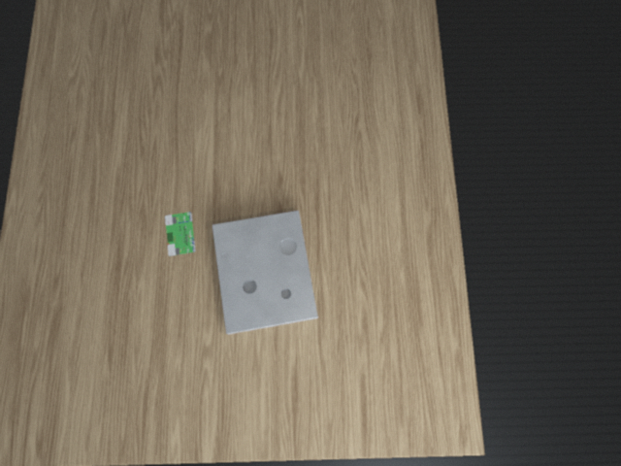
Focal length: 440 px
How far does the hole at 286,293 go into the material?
1.6 centimetres
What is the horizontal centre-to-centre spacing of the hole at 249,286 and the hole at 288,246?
10.7 centimetres
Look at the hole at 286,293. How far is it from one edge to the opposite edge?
2.0 centimetres
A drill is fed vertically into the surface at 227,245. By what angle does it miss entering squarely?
0 deg
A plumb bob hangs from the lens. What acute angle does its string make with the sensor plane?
76 deg
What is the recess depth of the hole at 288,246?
0.5 centimetres
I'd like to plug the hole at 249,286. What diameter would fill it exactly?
2.7 centimetres
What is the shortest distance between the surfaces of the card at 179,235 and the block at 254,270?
4.5 centimetres
